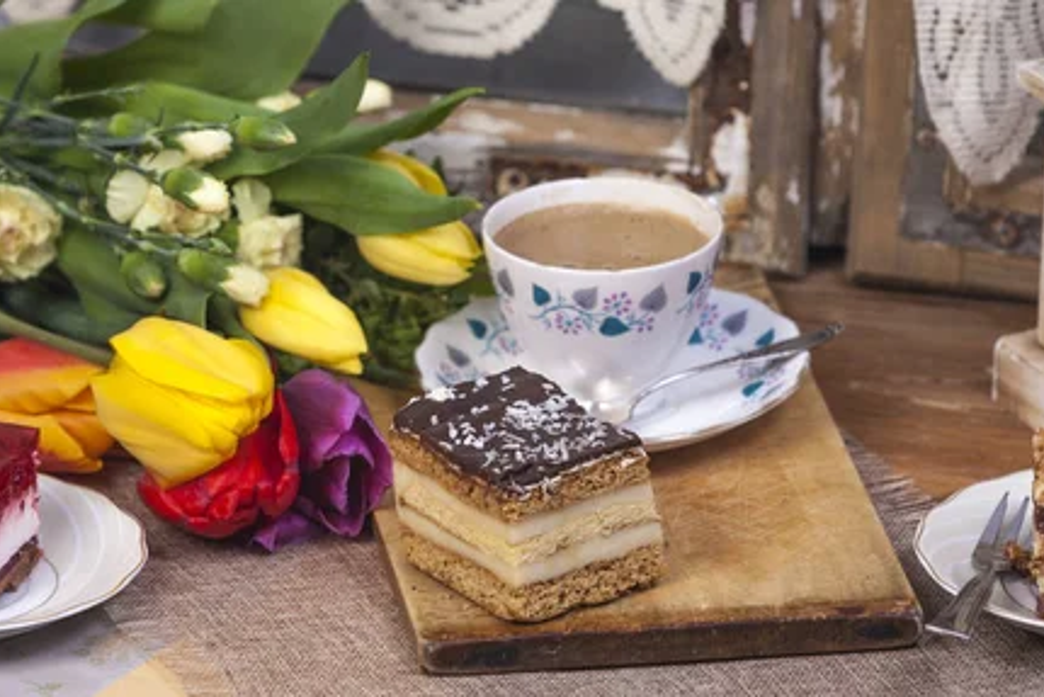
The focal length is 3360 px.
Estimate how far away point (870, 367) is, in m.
1.39
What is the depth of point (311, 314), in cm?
129.8
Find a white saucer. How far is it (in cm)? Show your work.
Pixel: (661, 411)
Edge pixels: (418, 348), (797, 377)
Apparent span = √((797 - 418)² + (377 - 348)²) = 380 px
Physical span ≈ 15.3 cm
Distance = focal length · physical span / apparent span = 3360 · 15.3 / 380 = 135.3 cm
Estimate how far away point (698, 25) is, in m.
1.42
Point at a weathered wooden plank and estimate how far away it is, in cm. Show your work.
Pixel: (707, 559)
Edge pixels: (416, 637), (872, 520)
Apparent span = √((872 - 416)² + (637 - 520)²) = 471 px
Physical span ≈ 16.9 cm
Distance = focal length · physical span / apparent span = 3360 · 16.9 / 471 = 120.6 cm
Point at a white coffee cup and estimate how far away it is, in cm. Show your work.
Pixel: (603, 302)
Edge pixels: (511, 326), (719, 248)
Apparent span = √((719 - 511)² + (326 - 248)²) = 222 px
Physical span ≈ 8.6 cm
Distance = focal length · physical span / apparent span = 3360 · 8.6 / 222 = 130.2 cm
